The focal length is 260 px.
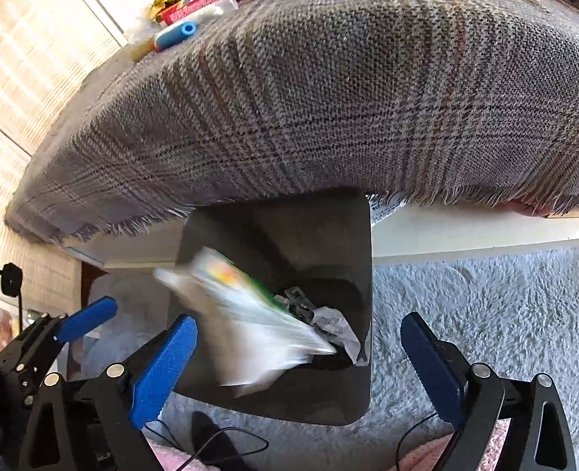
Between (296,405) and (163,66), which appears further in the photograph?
(296,405)

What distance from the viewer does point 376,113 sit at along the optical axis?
0.126 meters

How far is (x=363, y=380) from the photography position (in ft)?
0.508

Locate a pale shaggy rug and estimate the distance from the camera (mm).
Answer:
(508, 305), 307 mm

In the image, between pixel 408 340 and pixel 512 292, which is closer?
pixel 408 340

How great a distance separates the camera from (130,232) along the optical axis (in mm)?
296

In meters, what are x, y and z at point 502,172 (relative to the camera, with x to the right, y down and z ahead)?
(0.167, -0.052, 0.151)

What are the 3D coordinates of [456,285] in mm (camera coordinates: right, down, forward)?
(272, 79, 355)

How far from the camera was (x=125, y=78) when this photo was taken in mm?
148

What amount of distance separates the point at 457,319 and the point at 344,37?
0.408 m

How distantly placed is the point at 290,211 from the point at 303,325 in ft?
0.329

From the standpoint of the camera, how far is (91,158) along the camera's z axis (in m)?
0.165

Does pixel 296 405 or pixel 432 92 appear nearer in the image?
pixel 432 92

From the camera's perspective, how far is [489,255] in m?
0.345

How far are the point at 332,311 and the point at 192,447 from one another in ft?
1.526

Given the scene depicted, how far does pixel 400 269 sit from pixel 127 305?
62.8 centimetres

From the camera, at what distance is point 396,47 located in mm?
88

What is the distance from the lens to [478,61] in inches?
3.10
